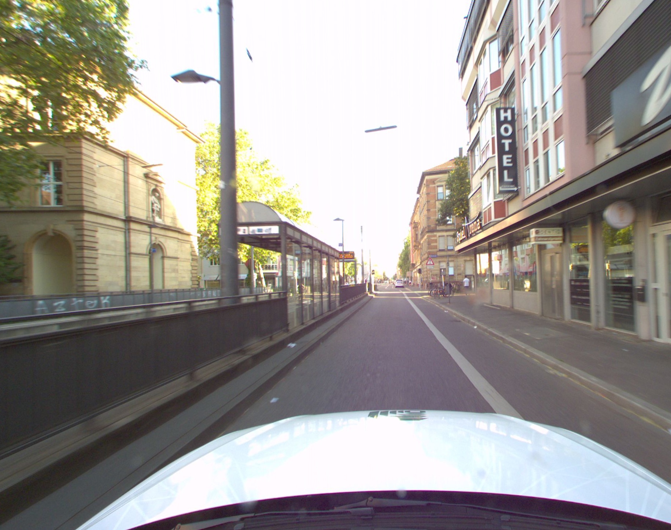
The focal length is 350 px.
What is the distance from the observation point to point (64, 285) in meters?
27.3

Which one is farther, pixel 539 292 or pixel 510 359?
pixel 539 292

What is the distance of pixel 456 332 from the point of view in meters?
10.1

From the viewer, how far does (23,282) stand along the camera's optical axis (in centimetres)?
2491

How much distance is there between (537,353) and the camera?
20.5ft

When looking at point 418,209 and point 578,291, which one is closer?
point 578,291

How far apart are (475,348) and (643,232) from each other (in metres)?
4.24

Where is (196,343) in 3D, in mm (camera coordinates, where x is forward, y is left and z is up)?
(4754, 1695, -985)

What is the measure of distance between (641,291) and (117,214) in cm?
3028

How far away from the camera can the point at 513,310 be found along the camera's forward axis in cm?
1375

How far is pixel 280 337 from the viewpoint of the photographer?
25.4 ft

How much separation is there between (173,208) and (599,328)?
33.2 metres

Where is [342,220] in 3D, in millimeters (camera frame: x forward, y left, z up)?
(19483, -530, 2390)

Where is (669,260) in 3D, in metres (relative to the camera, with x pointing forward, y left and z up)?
(5.77, -6.38, 0.10)

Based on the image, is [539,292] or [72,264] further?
[72,264]

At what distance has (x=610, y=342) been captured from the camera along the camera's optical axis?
652 centimetres

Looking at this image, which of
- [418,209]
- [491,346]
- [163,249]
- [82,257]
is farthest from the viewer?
[418,209]

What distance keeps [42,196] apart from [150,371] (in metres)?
27.3

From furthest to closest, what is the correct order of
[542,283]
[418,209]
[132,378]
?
[418,209] → [542,283] → [132,378]

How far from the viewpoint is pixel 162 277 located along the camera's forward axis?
3159 cm

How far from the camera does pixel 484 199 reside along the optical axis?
17203 millimetres

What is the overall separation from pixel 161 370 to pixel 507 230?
11.8 m

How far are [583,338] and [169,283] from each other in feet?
104
